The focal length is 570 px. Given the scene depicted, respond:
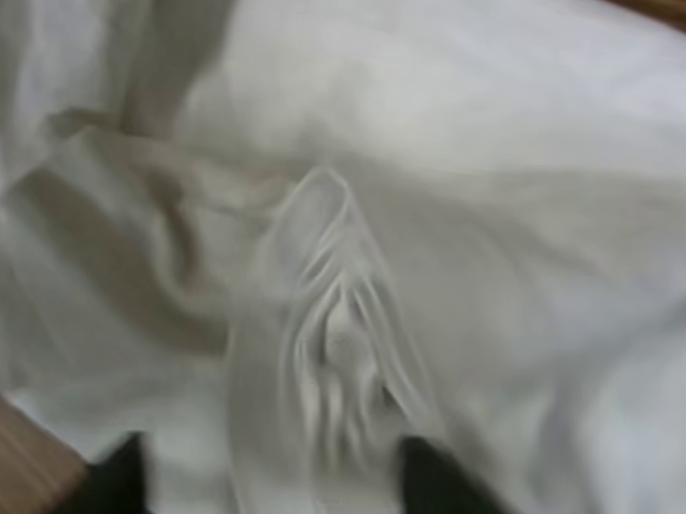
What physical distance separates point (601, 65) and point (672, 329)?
2.65 inches

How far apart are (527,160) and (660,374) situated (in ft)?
0.201

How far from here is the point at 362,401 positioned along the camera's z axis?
0.493ft

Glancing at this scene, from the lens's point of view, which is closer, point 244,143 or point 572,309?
point 572,309

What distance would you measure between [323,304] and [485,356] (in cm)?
4.3

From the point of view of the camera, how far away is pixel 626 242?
5.45 inches

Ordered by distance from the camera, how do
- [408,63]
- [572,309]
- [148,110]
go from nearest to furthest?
[572,309], [408,63], [148,110]

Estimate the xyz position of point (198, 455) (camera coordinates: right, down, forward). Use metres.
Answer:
(-0.048, 0.066, 0.184)

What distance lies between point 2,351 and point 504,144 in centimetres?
17.0

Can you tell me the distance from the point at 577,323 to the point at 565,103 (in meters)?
0.058

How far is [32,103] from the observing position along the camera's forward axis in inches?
6.87

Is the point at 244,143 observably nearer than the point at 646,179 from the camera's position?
No

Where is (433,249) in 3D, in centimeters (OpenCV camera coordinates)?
(2.3, -0.2, 14.9)

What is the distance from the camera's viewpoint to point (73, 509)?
0.063m

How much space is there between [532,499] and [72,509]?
0.118m

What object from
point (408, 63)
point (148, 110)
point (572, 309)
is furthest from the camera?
point (148, 110)

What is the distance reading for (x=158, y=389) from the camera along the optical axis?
0.587 ft

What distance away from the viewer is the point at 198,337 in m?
0.166

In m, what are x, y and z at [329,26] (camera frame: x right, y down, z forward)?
(-0.005, -0.070, 0.171)

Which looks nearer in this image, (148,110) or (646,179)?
(646,179)

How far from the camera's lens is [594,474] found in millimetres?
143

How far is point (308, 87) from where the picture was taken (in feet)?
0.573

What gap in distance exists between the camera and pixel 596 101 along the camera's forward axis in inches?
5.92
